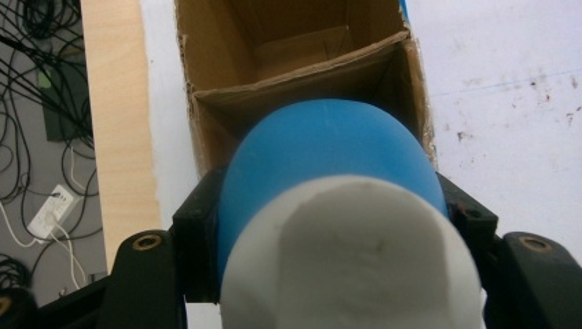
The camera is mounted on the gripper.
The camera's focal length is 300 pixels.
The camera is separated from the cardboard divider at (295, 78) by 130 mm.
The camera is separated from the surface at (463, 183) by 268 mm.
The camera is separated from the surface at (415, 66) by 121 mm.
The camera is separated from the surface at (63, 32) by 1090 mm.
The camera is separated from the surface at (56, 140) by 1096 mm.
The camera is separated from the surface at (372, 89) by 164 mm.
